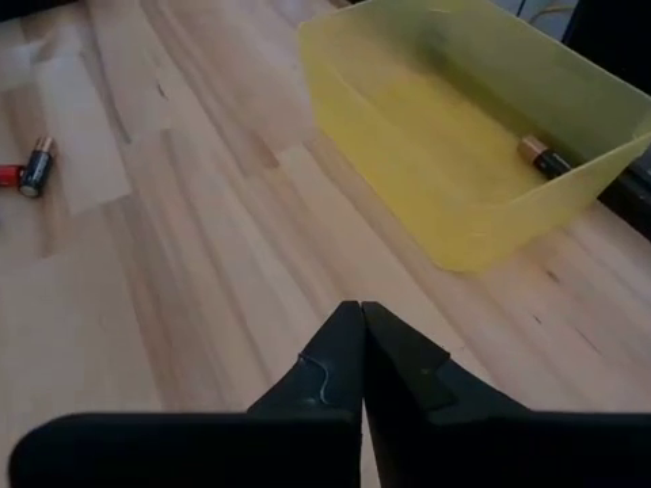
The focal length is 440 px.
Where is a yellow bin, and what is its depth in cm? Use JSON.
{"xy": [440, 80], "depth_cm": 33.0}
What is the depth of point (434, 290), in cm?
23.8
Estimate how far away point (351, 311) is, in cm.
9.9
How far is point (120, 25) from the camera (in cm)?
42.8
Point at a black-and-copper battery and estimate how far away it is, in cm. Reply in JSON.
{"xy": [35, 174], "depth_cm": 29.3}
